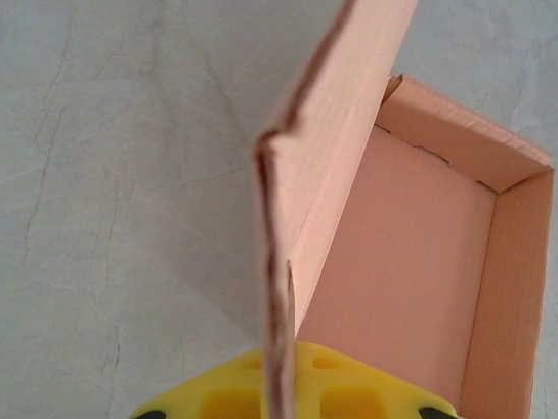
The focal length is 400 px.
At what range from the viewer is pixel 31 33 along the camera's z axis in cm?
19.2

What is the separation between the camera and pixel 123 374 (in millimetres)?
166

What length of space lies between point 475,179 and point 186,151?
0.174 metres

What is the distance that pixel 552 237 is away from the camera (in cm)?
26.8

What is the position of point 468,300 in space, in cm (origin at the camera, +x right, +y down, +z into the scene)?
(10.5, 5.1, 22.0)

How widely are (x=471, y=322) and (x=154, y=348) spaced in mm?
165

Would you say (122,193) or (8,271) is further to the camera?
(122,193)

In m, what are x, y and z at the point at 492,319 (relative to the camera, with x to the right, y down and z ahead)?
(0.113, 0.058, 0.207)

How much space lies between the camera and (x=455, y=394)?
7.91 inches

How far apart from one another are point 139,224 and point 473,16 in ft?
0.950

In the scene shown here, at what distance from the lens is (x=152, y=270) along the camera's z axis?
0.180m

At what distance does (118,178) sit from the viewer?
0.187 meters

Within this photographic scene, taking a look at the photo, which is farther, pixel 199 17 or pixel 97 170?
pixel 199 17

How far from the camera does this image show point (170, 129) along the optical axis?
0.201 metres

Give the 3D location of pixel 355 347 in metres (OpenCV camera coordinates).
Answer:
(0.037, 0.067, 0.194)

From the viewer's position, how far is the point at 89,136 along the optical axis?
0.187 meters

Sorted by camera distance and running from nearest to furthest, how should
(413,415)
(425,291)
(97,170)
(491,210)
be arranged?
(413,415), (97,170), (425,291), (491,210)

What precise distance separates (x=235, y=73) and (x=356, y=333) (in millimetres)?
152

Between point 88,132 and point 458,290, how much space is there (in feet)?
0.679

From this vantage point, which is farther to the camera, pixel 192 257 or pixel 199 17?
pixel 199 17

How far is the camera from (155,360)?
0.171 meters

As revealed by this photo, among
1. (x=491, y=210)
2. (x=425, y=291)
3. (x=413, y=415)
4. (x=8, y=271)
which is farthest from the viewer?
(x=491, y=210)

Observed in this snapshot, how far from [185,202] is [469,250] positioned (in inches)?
6.37
